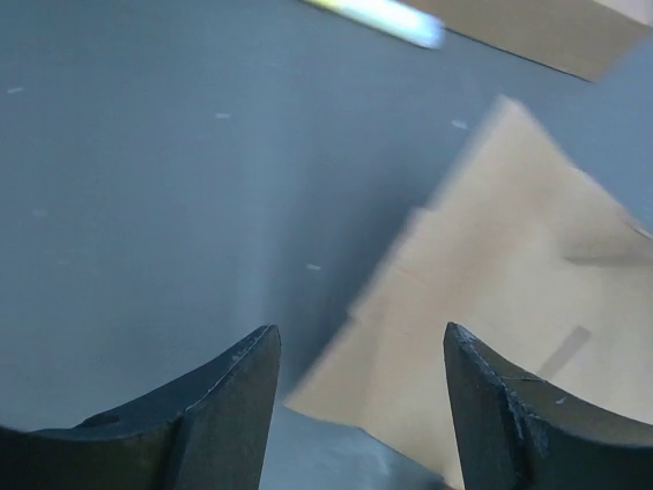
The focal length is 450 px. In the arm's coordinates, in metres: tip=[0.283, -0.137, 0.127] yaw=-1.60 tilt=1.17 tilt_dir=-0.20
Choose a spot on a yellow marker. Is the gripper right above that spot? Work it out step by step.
Yellow marker: pixel (388, 16)
Where the gripper would land: (289, 362)
Error right in the picture ≈ 0.057 m
Error up in the picture ≈ 0.240 m
Picture right, in the arm's axes = (cos(yaw), sin(yaw)) = (cos(-1.60), sin(-1.60)) = (-0.029, -1.000)
Picture up, in the arm's axes = (-sin(yaw), cos(yaw)) = (1.000, -0.029)
Move = error right * picture right + error up * picture up = 0.057 * (-0.029, -1.000) + 0.240 * (1.000, -0.029) = (0.238, -0.064) m
Target = tip + move = (0.283, -0.137) + (0.238, -0.064) = (0.521, -0.201) m
Length of the move = sqrt(0.238^2 + (-0.064)^2) = 0.246 m
Lined up (within 0.02 m)? 0.246 >= 0.02, so no
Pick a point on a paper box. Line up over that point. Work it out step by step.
Paper box: pixel (525, 254)
Where the gripper would land: (289, 362)
Error right in the picture ≈ 0.101 m
Error up in the picture ≈ 0.050 m
Picture right, in the arm's axes = (cos(yaw), sin(yaw)) = (cos(-1.60), sin(-1.60)) = (-0.029, -1.000)
Picture up, in the arm's axes = (-sin(yaw), cos(yaw)) = (1.000, -0.029)
Move = error right * picture right + error up * picture up = 0.101 * (-0.029, -1.000) + 0.050 * (1.000, -0.029) = (0.047, -0.102) m
Target = tip + move = (0.283, -0.137) + (0.047, -0.102) = (0.330, -0.239) m
Length of the move = sqrt(0.047^2 + (-0.102)^2) = 0.112 m
Lined up to begin with (within 0.02 m)? 0.112 >= 0.02, so no
